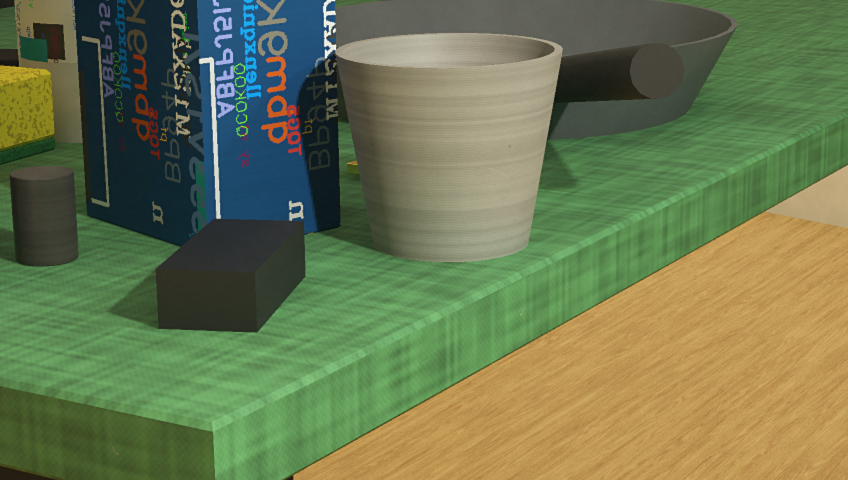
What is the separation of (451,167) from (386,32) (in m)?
0.412

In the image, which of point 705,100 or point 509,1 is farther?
point 509,1

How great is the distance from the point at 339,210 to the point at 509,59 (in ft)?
0.300

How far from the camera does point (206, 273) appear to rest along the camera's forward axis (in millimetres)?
628

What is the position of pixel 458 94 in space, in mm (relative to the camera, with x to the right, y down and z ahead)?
(13, -53, 686)

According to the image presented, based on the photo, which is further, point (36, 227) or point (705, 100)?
point (705, 100)

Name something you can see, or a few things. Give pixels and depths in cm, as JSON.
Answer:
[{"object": "block", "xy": [231, 275], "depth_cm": 62.7}]

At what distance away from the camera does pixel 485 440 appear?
3.164m

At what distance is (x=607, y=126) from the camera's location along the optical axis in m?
0.937

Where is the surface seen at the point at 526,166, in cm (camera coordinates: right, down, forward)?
(3.9, -2.8, 71.2)

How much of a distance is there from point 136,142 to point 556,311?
17.9 centimetres

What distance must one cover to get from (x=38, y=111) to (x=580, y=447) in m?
2.295

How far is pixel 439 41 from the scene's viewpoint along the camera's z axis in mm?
763

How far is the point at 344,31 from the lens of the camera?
1.074 m

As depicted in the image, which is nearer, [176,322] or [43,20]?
[176,322]

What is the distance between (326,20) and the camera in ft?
2.436

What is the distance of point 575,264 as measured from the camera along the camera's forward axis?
2.410ft

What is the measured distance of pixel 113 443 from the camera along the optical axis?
567 mm
